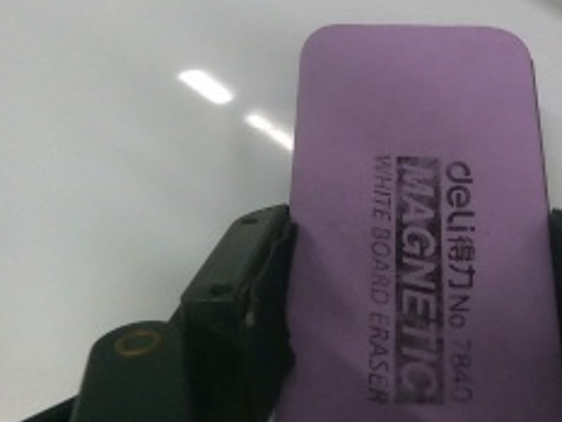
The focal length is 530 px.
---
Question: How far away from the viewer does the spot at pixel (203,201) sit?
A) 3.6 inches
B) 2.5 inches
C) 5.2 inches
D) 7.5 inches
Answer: C

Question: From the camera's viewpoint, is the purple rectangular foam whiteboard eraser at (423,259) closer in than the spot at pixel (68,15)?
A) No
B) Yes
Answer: B

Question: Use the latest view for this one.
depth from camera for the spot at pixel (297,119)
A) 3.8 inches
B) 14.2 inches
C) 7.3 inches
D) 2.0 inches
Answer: A

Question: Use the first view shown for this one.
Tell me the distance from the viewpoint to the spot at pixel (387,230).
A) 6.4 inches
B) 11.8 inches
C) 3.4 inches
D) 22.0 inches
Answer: C

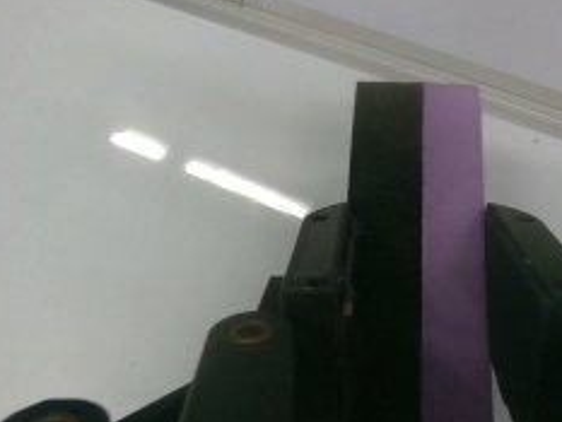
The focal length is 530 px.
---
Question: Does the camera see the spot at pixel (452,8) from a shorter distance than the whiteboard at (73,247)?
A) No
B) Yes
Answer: A

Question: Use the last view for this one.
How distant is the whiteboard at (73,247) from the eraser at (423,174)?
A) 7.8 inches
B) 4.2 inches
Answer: B

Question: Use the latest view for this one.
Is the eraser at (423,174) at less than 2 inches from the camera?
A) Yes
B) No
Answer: B

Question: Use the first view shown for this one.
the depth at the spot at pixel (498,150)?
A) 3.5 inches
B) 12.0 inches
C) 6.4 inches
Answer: A

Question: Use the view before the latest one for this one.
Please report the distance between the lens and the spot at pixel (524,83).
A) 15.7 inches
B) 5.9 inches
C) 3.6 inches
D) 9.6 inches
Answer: C

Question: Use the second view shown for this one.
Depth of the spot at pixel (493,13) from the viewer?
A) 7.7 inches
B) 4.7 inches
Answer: A

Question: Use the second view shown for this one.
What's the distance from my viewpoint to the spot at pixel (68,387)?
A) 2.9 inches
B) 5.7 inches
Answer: B

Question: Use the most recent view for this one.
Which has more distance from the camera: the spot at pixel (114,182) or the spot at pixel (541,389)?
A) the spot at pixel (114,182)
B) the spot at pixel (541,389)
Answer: A

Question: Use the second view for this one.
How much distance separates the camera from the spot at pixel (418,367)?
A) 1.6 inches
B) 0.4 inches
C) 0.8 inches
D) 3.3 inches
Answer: D

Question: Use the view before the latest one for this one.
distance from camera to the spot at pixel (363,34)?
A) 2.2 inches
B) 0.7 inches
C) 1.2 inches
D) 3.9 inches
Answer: D

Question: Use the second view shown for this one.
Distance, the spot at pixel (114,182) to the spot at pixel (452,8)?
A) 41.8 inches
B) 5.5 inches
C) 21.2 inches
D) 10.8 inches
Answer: B

